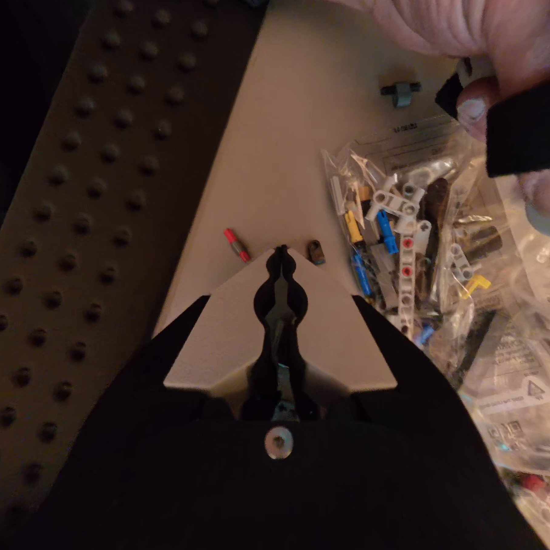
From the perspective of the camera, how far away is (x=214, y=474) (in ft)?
0.15

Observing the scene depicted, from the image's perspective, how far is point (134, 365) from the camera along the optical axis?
0.07 m

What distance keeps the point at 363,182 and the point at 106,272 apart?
15.3 cm

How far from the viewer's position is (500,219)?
145 mm

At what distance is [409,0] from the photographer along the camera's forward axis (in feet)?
0.28

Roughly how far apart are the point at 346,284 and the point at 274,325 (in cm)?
5.2

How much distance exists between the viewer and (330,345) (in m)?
0.07

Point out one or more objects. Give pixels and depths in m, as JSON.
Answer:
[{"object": "dark studded mat", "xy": [100, 138], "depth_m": 0.143}, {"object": "red pin", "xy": [236, 245], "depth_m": 0.150}, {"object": "table", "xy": [274, 138], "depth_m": 0.160}]

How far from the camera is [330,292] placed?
0.10 meters

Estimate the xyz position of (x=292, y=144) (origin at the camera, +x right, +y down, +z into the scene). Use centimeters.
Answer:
(1.2, -8.5, 15.9)

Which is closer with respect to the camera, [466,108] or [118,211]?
[466,108]

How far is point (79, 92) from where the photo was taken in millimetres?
146

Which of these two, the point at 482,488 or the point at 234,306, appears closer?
the point at 482,488

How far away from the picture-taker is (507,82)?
0.07m

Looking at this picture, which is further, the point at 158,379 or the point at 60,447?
the point at 60,447

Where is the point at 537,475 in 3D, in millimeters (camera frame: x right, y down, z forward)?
(144, 110, 131)

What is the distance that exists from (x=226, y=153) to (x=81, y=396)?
16.3cm

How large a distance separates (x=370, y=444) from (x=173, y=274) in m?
0.14
